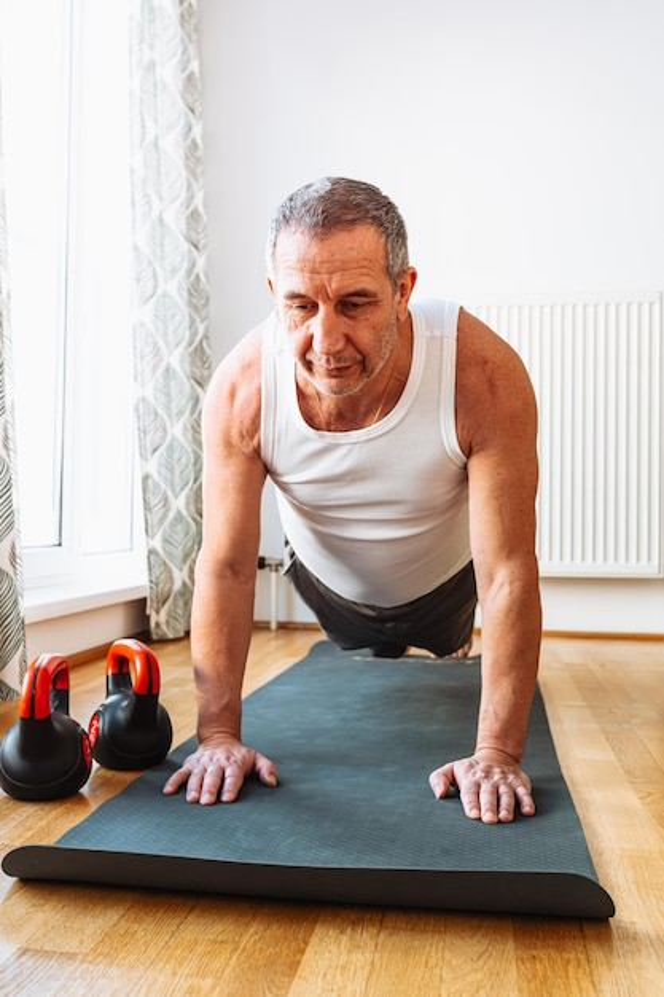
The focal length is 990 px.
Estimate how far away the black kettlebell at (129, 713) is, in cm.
166.5
